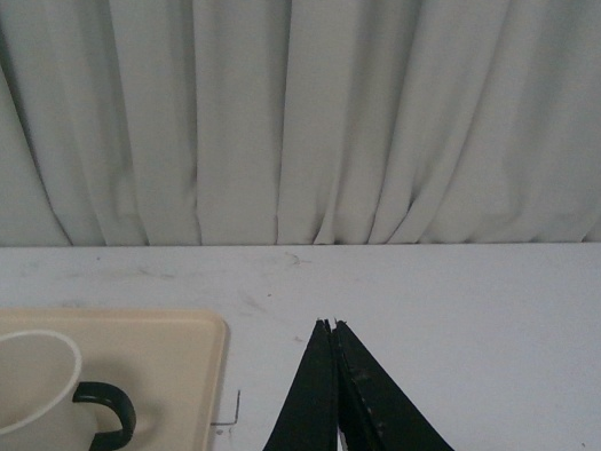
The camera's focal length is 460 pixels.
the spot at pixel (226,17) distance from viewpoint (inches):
17
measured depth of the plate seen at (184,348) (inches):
18
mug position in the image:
(6,411)
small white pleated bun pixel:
small white pleated bun not visible
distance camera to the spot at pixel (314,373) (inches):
3
